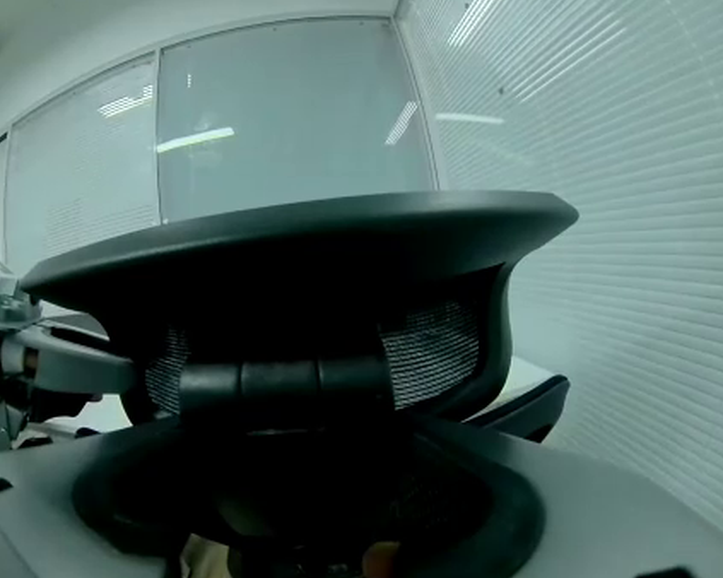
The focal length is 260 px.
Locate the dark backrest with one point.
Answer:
(310, 267)

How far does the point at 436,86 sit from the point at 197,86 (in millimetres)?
1101

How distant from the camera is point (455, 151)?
38.20 inches

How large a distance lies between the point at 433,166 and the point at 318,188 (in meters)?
0.536

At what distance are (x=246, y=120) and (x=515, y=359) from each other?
1375 millimetres

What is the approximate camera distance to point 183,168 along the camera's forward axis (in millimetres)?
900

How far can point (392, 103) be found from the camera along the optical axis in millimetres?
1088

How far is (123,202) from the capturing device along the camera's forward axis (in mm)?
840

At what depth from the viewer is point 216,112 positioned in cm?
90.9

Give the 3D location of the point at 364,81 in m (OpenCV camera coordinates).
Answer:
(0.065, -0.983, 1.051)

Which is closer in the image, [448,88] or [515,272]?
[515,272]

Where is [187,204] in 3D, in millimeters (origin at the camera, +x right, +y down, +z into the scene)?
(-741, -378, 919)

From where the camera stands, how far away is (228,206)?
963 millimetres

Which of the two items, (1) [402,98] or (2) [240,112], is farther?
(1) [402,98]

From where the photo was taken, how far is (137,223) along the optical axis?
86.6 cm

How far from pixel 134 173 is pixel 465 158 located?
1.441 m

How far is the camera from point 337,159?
105.2 centimetres
